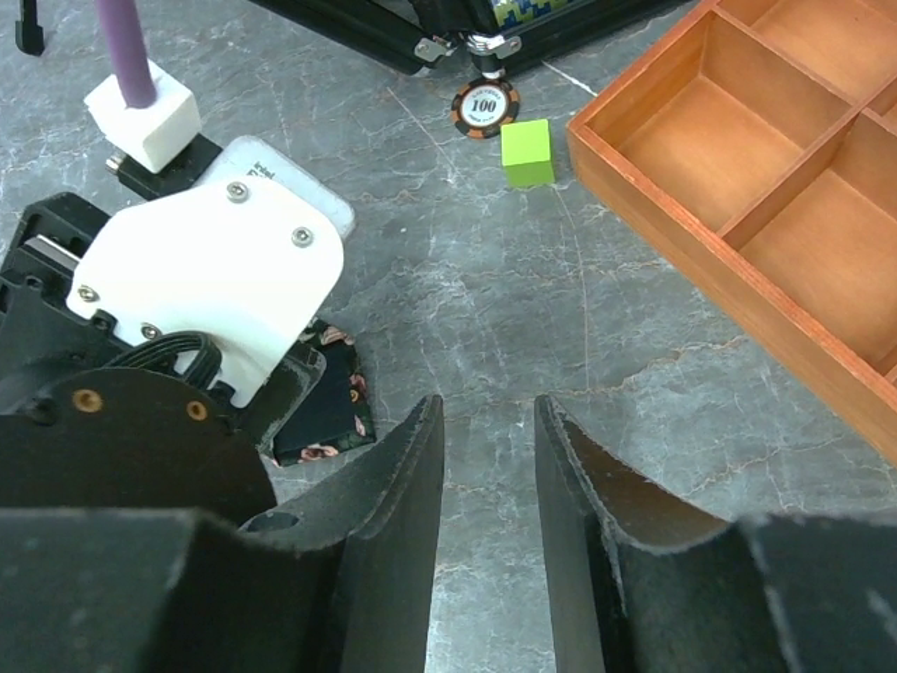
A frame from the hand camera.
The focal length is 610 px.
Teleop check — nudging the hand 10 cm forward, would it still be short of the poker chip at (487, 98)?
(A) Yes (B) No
A

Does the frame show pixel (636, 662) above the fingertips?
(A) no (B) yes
A

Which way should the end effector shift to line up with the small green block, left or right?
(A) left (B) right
B

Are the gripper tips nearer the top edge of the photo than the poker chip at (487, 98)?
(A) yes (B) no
B

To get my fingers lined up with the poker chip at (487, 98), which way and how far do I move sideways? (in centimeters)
left by 0.3 cm

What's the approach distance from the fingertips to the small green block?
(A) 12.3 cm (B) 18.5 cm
B

